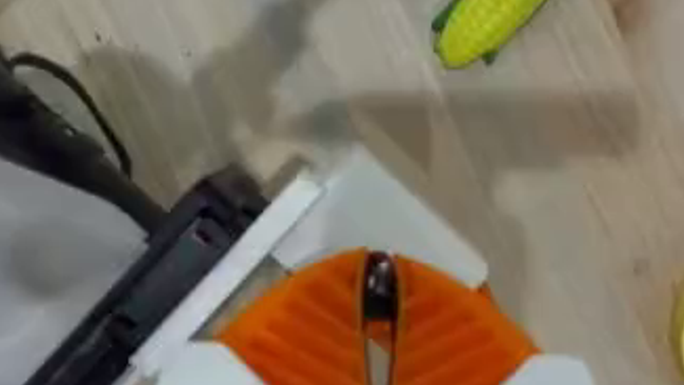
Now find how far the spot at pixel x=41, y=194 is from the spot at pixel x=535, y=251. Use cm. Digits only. 27.2
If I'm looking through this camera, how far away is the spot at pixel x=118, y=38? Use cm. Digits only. 39.9
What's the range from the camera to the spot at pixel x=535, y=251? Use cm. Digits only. 39.4
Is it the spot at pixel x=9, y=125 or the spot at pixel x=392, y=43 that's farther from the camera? spot at pixel x=392, y=43
